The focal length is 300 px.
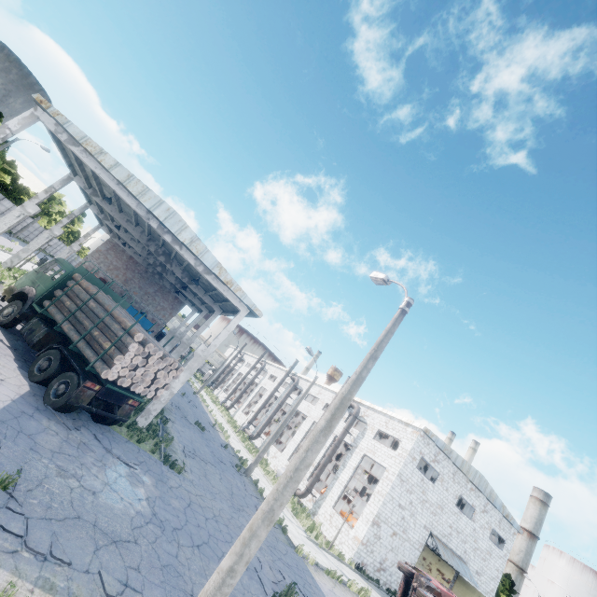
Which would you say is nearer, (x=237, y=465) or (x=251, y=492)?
(x=251, y=492)

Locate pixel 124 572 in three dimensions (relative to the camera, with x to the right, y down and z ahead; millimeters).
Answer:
(-3729, 5869, 6398)

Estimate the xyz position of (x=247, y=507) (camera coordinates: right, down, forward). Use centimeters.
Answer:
(-271, 1118, 1593)

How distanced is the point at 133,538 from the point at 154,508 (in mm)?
1955

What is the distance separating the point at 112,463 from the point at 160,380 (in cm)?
307

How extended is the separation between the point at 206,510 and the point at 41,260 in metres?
13.2

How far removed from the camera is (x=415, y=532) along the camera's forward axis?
24.1m

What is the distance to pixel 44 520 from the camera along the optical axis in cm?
600

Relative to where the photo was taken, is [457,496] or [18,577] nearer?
[18,577]

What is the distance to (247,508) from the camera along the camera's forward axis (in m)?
15.8

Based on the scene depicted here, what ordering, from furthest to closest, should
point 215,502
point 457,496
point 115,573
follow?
point 457,496
point 215,502
point 115,573

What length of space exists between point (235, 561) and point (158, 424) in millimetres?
11797

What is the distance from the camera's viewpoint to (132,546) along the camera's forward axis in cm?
725

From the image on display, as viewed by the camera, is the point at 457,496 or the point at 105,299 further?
the point at 457,496

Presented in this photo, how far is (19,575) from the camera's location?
482 cm

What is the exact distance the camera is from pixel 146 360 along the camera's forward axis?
36.5 feet

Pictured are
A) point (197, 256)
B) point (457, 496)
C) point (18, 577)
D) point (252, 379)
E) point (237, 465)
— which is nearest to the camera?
point (18, 577)

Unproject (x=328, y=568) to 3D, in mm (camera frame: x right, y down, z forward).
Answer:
(1730, 15408, 17031)

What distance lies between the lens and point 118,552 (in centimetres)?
675

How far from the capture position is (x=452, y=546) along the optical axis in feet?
85.4

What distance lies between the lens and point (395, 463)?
24.2 meters

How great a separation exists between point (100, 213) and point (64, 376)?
19414 mm

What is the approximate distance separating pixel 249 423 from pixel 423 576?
2885 centimetres
